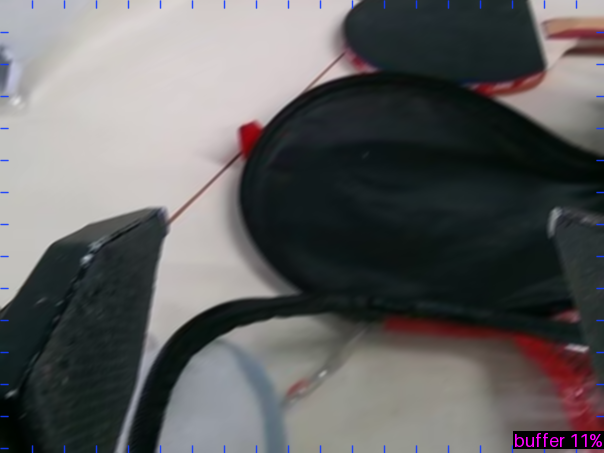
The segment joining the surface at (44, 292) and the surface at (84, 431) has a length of 0.018 m.
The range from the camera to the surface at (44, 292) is 0.068 m.
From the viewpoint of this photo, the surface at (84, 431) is 0.071 m away.
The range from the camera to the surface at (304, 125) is 0.334 m.
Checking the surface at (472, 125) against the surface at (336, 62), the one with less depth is the surface at (472, 125).
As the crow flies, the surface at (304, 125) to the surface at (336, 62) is 0.091 m.
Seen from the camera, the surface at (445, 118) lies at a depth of 0.334 m.
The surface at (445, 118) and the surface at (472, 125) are 0.017 m apart.
